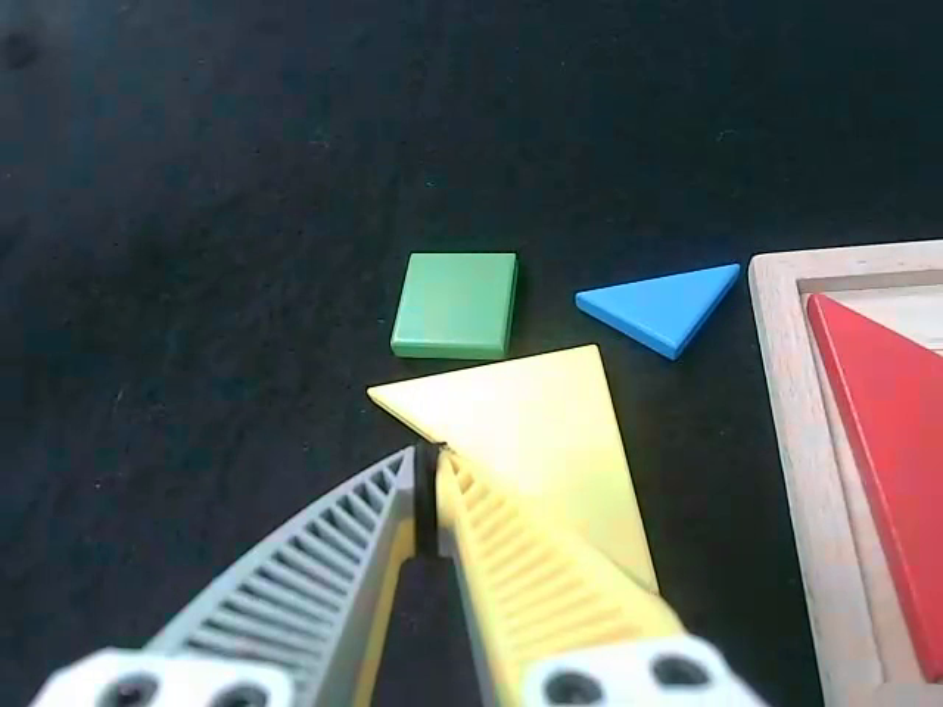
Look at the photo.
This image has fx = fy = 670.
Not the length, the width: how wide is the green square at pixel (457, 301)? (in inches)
Best guess: 1.3 in.
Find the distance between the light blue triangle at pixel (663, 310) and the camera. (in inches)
Estimated at 7.3 in.
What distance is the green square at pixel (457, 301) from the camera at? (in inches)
About 7.7 in.
